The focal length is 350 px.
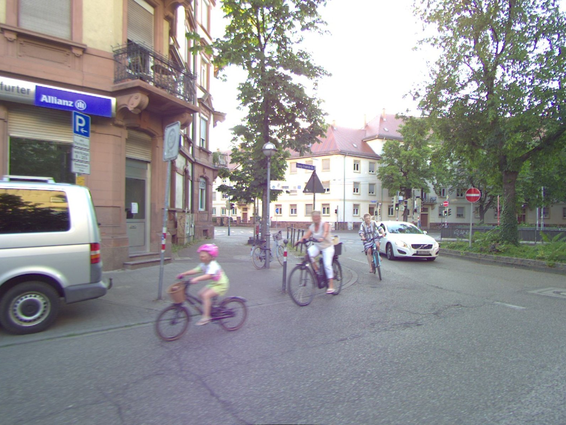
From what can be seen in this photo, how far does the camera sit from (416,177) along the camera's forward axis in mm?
45875

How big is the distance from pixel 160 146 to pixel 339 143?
146 ft

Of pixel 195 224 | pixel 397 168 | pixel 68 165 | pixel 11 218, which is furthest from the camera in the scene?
pixel 397 168

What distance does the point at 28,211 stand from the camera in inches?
185

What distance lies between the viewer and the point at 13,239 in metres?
4.50

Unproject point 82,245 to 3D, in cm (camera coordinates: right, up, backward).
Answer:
(-282, -45, -493)

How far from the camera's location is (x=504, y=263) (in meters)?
12.2

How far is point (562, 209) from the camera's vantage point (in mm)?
52878

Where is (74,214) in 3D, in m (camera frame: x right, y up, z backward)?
(-2.93, -0.02, -4.93)

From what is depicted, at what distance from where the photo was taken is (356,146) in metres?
51.1

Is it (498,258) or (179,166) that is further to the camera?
(179,166)

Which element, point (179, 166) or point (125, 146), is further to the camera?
point (179, 166)

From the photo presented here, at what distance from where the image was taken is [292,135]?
36.4ft

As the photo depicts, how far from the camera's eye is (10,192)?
4.65m

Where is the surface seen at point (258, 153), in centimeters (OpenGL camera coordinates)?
(-85, 197, -1222)

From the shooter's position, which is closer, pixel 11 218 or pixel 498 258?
pixel 11 218

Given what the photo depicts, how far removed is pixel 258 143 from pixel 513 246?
10.5m

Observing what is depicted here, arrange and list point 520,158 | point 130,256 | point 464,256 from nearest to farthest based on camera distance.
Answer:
point 130,256 < point 464,256 < point 520,158

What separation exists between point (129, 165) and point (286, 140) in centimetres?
467

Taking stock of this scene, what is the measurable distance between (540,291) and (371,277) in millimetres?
3504

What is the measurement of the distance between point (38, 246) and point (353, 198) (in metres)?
46.7

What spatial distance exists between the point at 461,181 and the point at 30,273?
60.1 meters

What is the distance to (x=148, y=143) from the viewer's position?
10.7 metres
